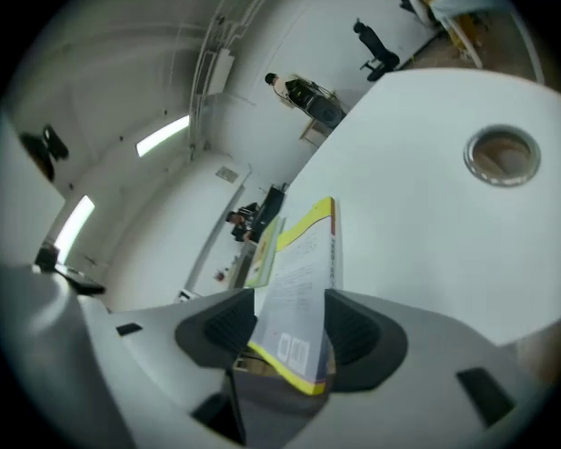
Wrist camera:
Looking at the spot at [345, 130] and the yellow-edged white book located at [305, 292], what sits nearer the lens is the yellow-edged white book located at [305, 292].
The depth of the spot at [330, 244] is 19 centimeters.
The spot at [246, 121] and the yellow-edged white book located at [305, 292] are 396 centimeters apart.
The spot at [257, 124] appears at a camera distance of 296 centimeters.
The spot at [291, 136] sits 302 centimeters from the camera.
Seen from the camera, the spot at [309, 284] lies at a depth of 19 centimeters.
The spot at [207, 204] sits 307 centimeters from the camera.
